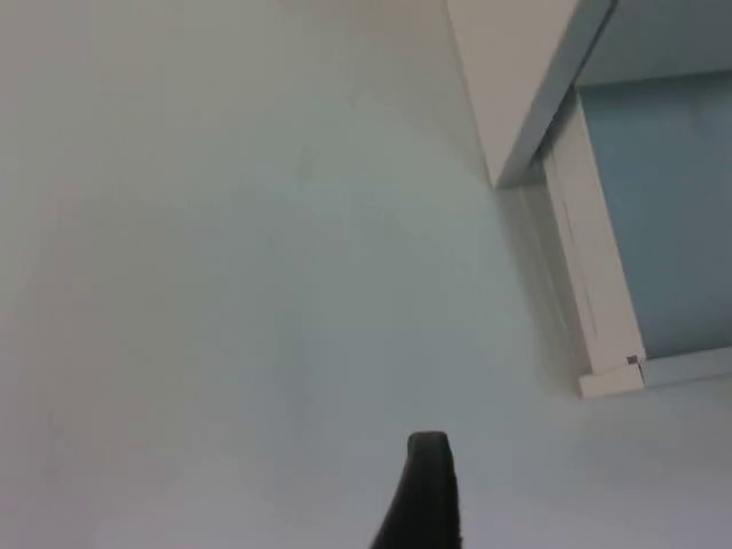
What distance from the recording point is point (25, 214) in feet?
1.326

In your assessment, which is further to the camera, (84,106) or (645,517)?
(84,106)

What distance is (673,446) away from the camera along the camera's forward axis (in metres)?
0.373

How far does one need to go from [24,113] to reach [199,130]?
105mm

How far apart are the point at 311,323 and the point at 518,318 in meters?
0.116

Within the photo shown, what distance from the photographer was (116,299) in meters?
0.389

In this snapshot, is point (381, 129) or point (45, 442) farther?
point (381, 129)

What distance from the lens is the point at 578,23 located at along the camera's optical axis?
11.08 inches

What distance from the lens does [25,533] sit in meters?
0.347

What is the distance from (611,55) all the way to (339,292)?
183 millimetres

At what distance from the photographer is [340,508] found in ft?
1.166

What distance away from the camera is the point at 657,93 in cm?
37.3

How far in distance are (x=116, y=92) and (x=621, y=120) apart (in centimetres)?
29.7

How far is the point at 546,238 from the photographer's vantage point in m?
0.412

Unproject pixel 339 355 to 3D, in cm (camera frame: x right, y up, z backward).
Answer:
(-1.7, -3.7, -38.3)

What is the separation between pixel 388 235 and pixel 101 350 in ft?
0.559

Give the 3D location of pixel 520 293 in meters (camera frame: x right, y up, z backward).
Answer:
(0.086, -0.004, -0.400)

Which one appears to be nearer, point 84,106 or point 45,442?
point 45,442

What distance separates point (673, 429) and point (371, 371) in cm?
16.3

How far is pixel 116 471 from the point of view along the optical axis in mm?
358

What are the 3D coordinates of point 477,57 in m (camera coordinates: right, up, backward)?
(0.063, 0.134, -0.412)
